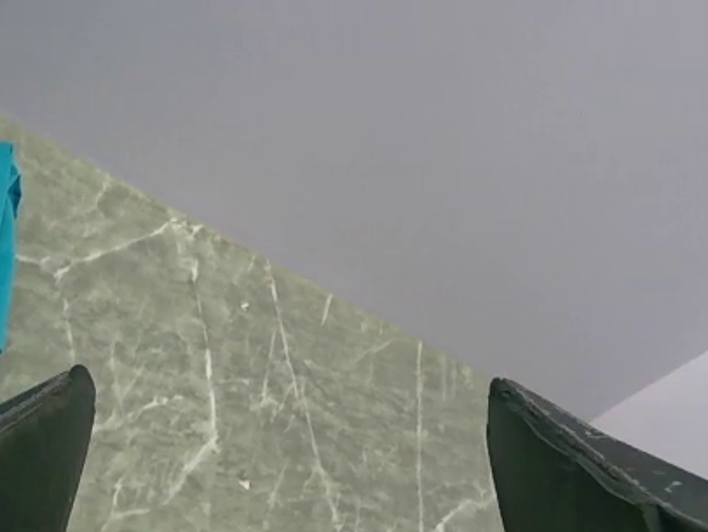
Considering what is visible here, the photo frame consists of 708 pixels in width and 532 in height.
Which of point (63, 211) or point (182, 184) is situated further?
point (182, 184)

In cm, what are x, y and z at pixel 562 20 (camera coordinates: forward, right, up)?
(61.9, 18.1, 21.4)

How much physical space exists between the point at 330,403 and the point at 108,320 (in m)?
0.236

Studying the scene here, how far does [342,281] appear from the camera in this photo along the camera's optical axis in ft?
2.623

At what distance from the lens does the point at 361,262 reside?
0.782 m

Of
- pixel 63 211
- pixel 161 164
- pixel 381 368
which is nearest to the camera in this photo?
pixel 63 211

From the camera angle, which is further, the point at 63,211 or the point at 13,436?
the point at 63,211

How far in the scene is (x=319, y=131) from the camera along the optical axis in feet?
2.182

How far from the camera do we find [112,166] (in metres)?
0.659

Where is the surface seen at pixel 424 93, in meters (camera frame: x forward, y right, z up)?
(0.650, 0.065, 0.160)

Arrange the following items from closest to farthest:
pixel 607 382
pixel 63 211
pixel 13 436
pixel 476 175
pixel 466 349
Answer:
1. pixel 13 436
2. pixel 63 211
3. pixel 476 175
4. pixel 466 349
5. pixel 607 382

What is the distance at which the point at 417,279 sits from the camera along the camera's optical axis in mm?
812

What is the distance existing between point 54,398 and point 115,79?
1.766 ft

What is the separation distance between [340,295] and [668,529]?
0.740 meters

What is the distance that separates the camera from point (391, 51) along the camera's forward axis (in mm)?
620

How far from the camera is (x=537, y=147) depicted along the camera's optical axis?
2.318 feet

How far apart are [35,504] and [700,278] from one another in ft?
2.934

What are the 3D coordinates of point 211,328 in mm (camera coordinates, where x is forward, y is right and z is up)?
(617, -130, -58)

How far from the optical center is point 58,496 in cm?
12.4

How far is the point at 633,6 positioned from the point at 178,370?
50.2 centimetres

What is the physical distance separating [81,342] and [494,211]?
453mm

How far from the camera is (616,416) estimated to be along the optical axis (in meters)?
1.028
